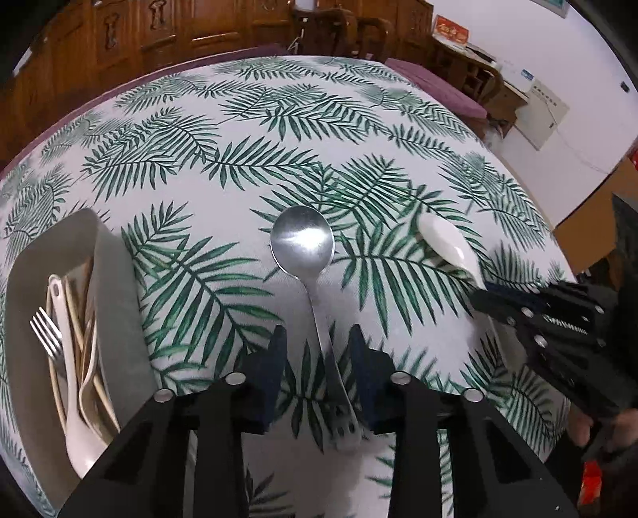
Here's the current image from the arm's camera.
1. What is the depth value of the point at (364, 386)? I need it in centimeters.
The camera is 8.2 cm from the point at (364, 386).
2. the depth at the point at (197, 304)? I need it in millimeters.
It's roughly 145 mm from the lens.
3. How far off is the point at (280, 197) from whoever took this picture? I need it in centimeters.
Roughly 19.2 cm.
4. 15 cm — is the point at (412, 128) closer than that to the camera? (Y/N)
N
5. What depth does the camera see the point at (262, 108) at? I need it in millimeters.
Roughly 255 mm.
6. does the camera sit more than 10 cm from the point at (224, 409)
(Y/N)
N
